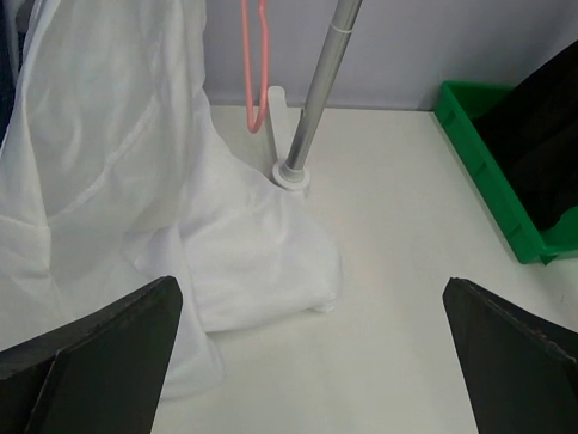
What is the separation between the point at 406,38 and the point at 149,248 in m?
0.551

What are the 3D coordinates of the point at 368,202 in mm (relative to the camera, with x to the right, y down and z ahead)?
(119, -21, 688)

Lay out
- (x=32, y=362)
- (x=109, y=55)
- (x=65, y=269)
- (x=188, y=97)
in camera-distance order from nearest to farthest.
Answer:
(x=32, y=362), (x=109, y=55), (x=65, y=269), (x=188, y=97)

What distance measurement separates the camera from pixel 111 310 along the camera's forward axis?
0.370ft

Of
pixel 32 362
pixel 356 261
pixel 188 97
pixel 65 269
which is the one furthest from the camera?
pixel 356 261

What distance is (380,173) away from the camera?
73.3 centimetres

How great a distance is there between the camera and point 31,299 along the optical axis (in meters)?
0.218

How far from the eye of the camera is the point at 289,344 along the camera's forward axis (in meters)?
0.521

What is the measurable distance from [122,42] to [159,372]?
0.202 meters

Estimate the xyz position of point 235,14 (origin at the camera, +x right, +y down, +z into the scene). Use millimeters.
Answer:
(-71, -275, 645)

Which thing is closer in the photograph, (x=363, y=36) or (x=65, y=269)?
(x=65, y=269)

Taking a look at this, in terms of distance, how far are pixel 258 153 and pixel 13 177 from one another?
50.4 cm

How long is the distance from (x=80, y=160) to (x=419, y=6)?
0.630 meters

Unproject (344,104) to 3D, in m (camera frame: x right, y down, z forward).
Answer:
(0.101, -0.201, 0.838)

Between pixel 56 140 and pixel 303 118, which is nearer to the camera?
pixel 56 140

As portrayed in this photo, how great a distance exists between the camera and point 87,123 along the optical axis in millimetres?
242

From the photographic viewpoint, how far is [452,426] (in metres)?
0.509

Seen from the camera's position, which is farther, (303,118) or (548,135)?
(548,135)

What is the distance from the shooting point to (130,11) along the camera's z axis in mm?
277

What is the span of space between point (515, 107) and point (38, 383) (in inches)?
33.75

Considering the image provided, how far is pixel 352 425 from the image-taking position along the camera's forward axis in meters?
0.484

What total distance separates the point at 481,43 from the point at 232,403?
2.349 ft

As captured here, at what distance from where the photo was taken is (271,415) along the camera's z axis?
469mm
